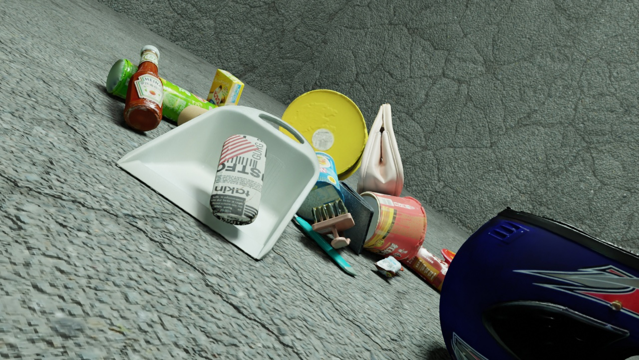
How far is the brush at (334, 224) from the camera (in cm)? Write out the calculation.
Opposite edges: (337, 199), (337, 249)
Actual size across the view ≈ 8.4 cm
Apparent size = 249 - 199 = 50 px
Focal length ≈ 460 px
Depth = focal length × actual size / apparent size = 460 × 8.4 / 50 = 77.3 cm
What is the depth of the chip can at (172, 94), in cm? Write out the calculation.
Opposite edges: (116, 61), (210, 109)
Actual size across the view ≈ 21.0 cm
Apparent size = √((210 - 116)² + (109 - 61)²) = 106 px
Depth = focal length × actual size / apparent size = 460 × 21.0 / 106 = 91.1 cm
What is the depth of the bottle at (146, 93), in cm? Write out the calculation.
Opposite edges: (148, 44), (141, 131)
Actual size across the view ≈ 15.0 cm
Apparent size = √((148 - 141)² + (131 - 44)²) = 87 px
Depth = focal length × actual size / apparent size = 460 × 15.0 / 87 = 79.3 cm
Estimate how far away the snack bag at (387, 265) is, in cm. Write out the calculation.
Opposite edges: (379, 272), (400, 262)
Actual size across the view ≈ 4.2 cm
Apparent size = √((400 - 379)² + (272 - 262)²) = 23 px
Depth = focal length × actual size / apparent size = 460 × 4.2 / 23 = 84.0 cm
